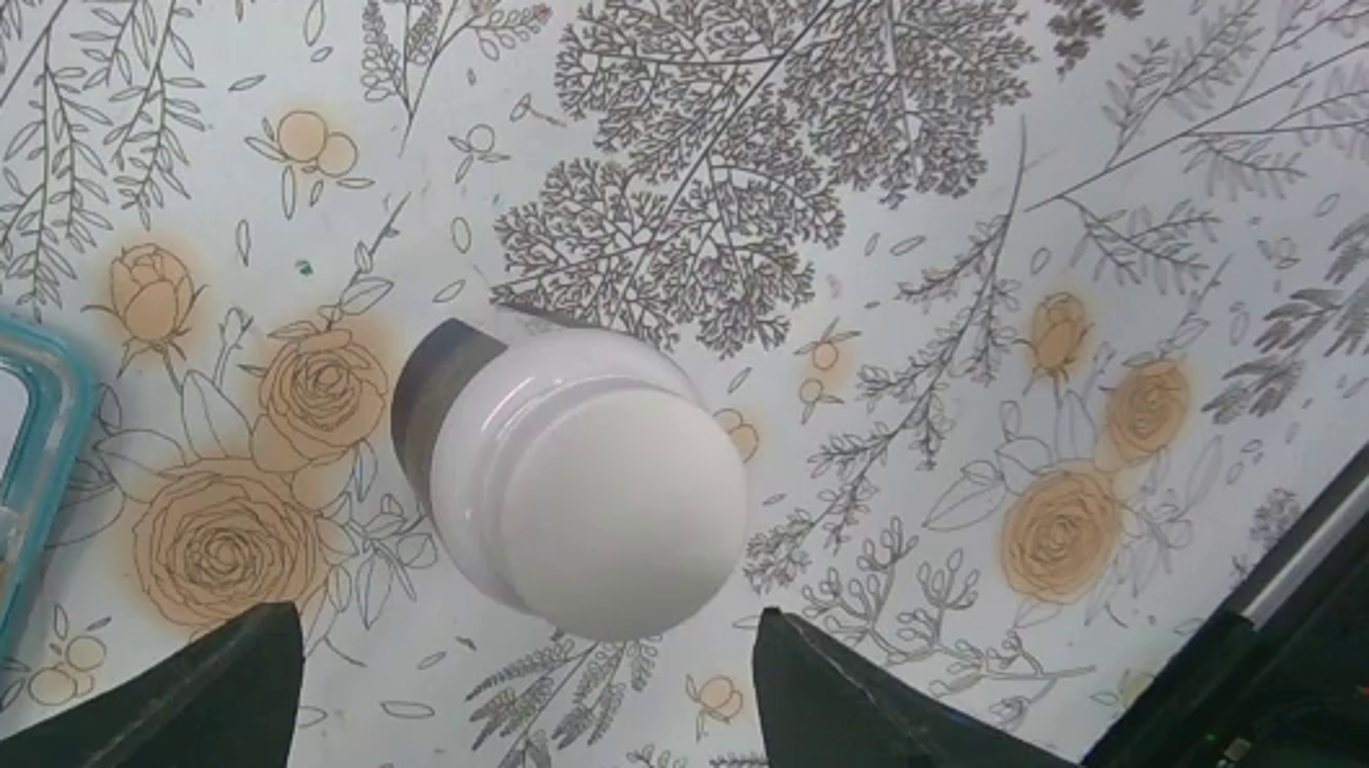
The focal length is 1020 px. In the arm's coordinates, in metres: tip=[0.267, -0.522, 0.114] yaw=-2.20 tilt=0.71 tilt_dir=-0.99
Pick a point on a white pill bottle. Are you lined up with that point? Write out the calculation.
White pill bottle: at (575, 477)
Going straight down, the gripper lands at: (519, 624)
Offset right in the picture ≈ 0.007 m
Offset up in the picture ≈ 0.023 m
Picture right, in the arm's axes = (cos(yaw), sin(yaw)) = (cos(-2.20), sin(-2.20)) = (-0.589, -0.808)
Picture up, in the arm's axes = (-sin(yaw), cos(yaw)) = (0.808, -0.589)
Move = offset right × picture right + offset up × picture up = 0.007 × (-0.589, -0.808) + 0.023 × (0.808, -0.589) = (0.014, -0.019) m
Target = tip + move = (0.267, -0.522) + (0.014, -0.019) = (0.281, -0.541) m
Length of the move = √(0.014² + (-0.019)²) = 0.024 m
Lined up (within 0.02 m)? 0.024 ≥ 0.02, so no
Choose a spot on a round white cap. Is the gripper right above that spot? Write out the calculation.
Round white cap: at (622, 515)
Going straight down, the gripper lands at: (519, 624)
Offset right in the picture ≈ 0.014 m
Offset up in the picture ≈ 0.018 m
Picture right, in the arm's axes = (cos(yaw), sin(yaw)) = (cos(-2.20), sin(-2.20)) = (-0.589, -0.808)
Picture up, in the arm's axes = (-sin(yaw), cos(yaw)) = (0.808, -0.589)
Move = offset right × picture right + offset up × picture up = 0.014 × (-0.589, -0.808) + 0.018 × (0.808, -0.589) = (0.006, -0.022) m
Target = tip + move = (0.267, -0.522) + (0.006, -0.022) = (0.273, -0.544) m
Length of the move = √(0.006² + (-0.022)²) = 0.023 m
Lined up (within 0.02 m)? 0.023 ≥ 0.02, so no
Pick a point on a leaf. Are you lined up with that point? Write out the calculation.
Leaf: at (221, 435)
Going straight down, the gripper lands at: (519, 624)
Offset right in the picture ≈ -0.042 m
Offset up in the picture ≈ 0.018 m
Picture right, in the arm's axes = (cos(yaw), sin(yaw)) = (cos(-2.20), sin(-2.20)) = (-0.589, -0.808)
Picture up, in the arm's axes = (-sin(yaw), cos(yaw)) = (0.808, -0.589)
Move = offset right × picture right + offset up × picture up = -0.042 × (-0.589, -0.808) + 0.018 × (0.808, -0.589) = (0.039, 0.023) m
Target = tip + move = (0.267, -0.522) + (0.039, 0.023) = (0.306, -0.499) m
Length of the move = √(0.039² + 0.023²) = 0.045 m
Lined up (within 0.02 m)? 0.045 ≥ 0.02, so no
